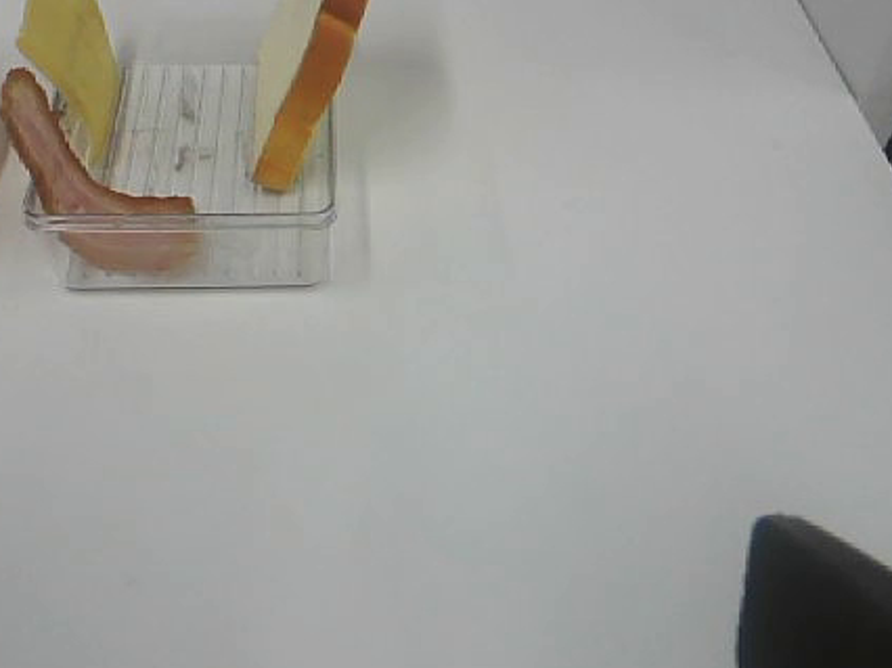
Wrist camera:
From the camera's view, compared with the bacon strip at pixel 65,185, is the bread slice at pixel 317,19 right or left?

right

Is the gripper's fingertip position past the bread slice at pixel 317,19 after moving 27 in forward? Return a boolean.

true

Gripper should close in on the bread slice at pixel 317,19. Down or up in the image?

up

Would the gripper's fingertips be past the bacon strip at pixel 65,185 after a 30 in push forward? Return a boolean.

true

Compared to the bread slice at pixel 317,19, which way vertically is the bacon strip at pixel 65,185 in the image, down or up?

down

